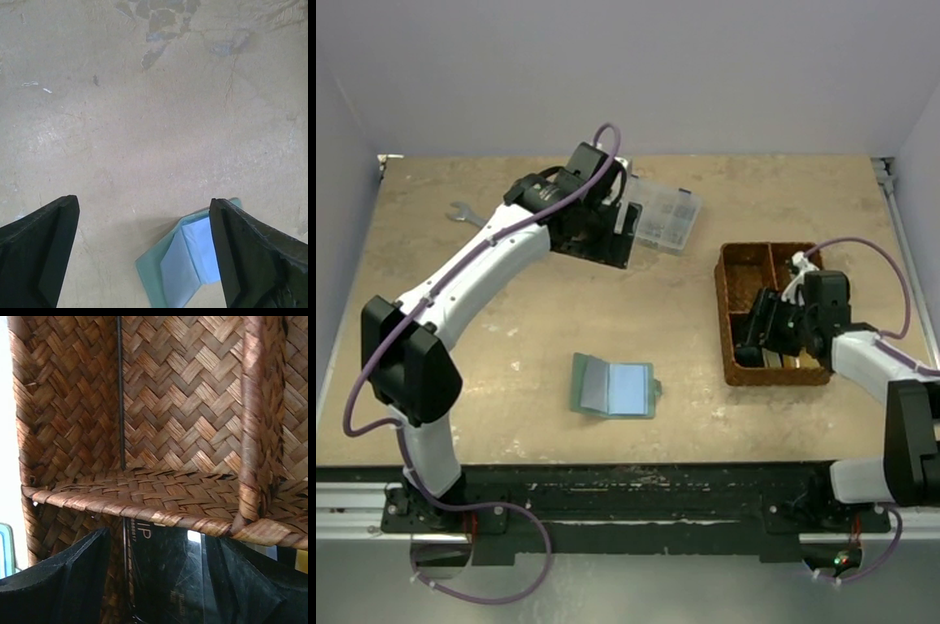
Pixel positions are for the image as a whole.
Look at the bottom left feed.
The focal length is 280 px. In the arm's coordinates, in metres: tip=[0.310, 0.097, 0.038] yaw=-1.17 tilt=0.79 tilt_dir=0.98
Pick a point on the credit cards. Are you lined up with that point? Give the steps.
Credit cards: at (161, 563)
Where the gripper would land if it went straight down: (179, 528)
Gap right in the picture ≈ -0.014 m
Gap up in the picture ≈ -0.026 m
Picture right, in the arm's axes = (cos(yaw), sin(yaw)) = (cos(-1.17), sin(-1.17)) = (0.390, -0.921)
Picture up, in the arm's axes = (-sin(yaw), cos(yaw)) = (0.921, 0.390)
Move = gap right * picture right + gap up * picture up = -0.014 * (0.390, -0.921) + (-0.026) * (0.921, 0.390) = (-0.029, 0.003) m
Goal = tip + move = (0.310, 0.097) + (-0.029, 0.003) = (0.281, 0.100) m
Distance to move = sqrt((-0.029)^2 + 0.003^2) = 0.029 m
Lined up (within 0.02 m)? 0.029 >= 0.02, so no
